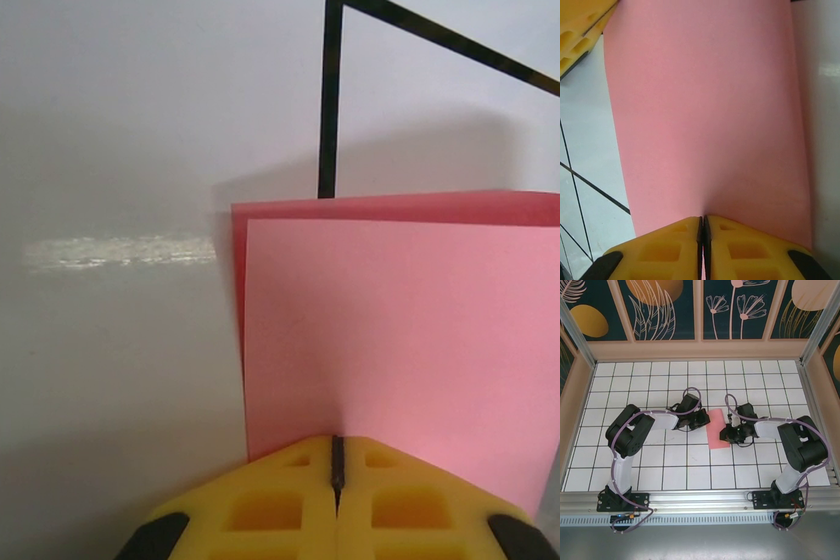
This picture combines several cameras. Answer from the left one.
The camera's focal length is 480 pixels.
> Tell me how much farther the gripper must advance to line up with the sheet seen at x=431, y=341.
Around 0.8 centimetres.
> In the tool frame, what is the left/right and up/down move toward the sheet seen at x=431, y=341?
1.8 centimetres to the right, 2.2 centimetres up.
